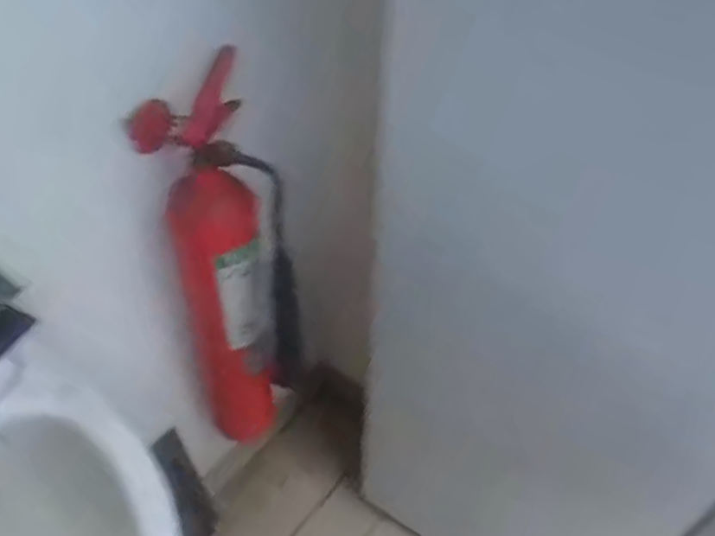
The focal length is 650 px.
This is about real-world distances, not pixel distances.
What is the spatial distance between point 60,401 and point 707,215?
61.8cm

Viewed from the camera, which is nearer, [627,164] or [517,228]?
[627,164]

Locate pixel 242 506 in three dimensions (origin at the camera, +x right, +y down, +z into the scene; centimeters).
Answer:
(-23.3, 48.2, 132.1)

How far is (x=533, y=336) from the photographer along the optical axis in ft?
2.77

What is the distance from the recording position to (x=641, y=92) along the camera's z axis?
19.62 inches

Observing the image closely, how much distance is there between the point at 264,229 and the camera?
76.3 cm

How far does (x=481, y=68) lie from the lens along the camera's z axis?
1.898 ft

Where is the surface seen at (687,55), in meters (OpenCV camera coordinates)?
(0.220, -0.141, 0.434)

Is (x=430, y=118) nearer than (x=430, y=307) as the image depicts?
Yes

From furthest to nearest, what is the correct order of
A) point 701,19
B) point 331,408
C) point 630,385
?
point 331,408, point 630,385, point 701,19

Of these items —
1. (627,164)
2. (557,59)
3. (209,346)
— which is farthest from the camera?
(209,346)

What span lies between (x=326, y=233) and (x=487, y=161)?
0.42 metres

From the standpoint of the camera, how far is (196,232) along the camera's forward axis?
0.78m

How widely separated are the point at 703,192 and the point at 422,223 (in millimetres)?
325

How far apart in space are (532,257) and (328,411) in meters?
0.74

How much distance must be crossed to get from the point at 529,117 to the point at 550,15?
14.3 centimetres

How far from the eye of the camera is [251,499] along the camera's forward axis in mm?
1332

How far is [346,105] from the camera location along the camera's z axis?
807 millimetres

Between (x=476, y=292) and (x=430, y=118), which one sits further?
(x=476, y=292)

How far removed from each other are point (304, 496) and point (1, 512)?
2.526ft

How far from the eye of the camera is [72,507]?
0.70 m

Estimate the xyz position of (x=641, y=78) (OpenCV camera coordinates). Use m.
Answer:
(0.210, -0.140, 0.482)

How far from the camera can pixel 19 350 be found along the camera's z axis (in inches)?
25.80
